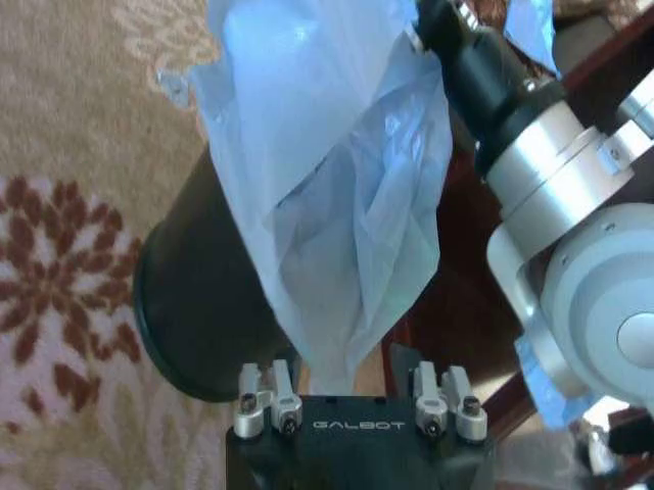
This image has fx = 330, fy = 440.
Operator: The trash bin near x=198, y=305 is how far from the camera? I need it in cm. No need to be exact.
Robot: about 36 cm
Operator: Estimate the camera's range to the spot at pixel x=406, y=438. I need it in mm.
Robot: about 122 mm
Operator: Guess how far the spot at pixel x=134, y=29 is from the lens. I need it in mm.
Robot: about 563 mm
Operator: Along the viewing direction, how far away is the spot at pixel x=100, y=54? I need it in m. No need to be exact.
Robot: about 0.50 m
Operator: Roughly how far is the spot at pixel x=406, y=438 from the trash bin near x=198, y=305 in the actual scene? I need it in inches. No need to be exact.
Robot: about 11 in
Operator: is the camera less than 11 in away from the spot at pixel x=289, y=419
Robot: yep
